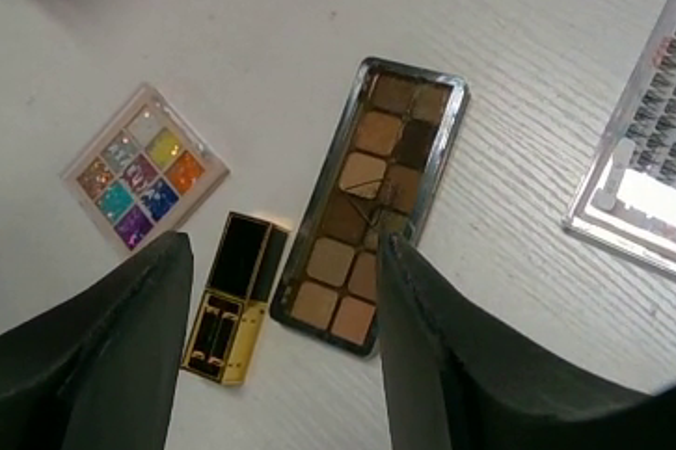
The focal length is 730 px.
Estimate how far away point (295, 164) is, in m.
0.353
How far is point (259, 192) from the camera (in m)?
0.356
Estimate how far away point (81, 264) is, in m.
0.383
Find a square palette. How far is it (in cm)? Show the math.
Location: (146, 172)
Edges: (93, 221), (188, 126)
Size in the image = √((188 − 93)² + (221 − 126)²) = 134 px
Real size ≈ 7.1 cm
Distance = focal length × real size ÷ size in the image = 730 × 7.1 ÷ 134 = 38.7 cm
